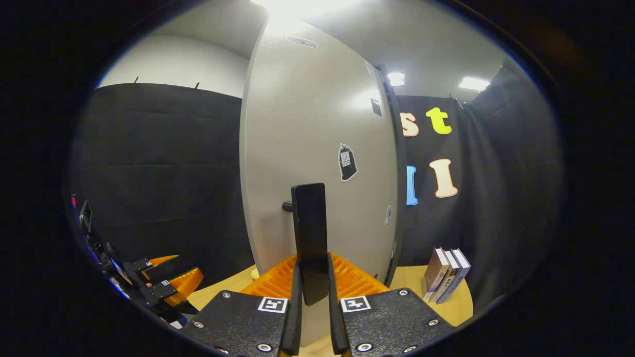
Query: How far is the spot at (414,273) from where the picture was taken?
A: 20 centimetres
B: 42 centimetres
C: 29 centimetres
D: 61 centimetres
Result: D
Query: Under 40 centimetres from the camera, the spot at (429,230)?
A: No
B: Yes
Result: A
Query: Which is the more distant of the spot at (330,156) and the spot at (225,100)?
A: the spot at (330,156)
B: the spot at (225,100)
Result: B
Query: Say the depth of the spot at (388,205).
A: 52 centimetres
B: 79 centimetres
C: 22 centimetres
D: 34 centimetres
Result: D
